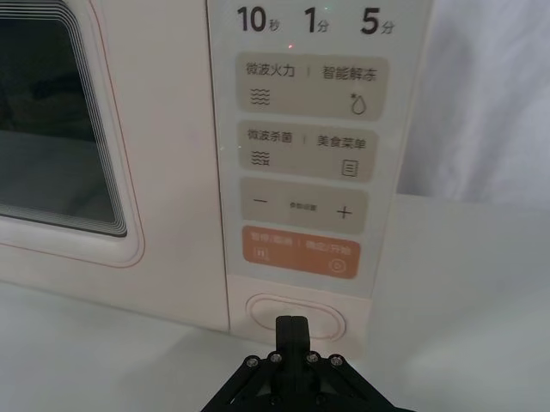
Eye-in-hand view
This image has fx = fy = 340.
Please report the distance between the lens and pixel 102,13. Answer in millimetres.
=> around 136 millimetres
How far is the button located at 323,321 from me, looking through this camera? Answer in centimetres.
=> around 18.9 centimetres
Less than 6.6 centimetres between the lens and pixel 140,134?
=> no
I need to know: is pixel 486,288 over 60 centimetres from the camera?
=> no
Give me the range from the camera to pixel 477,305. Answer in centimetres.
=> around 26.0 centimetres
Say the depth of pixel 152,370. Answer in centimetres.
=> around 20.8 centimetres
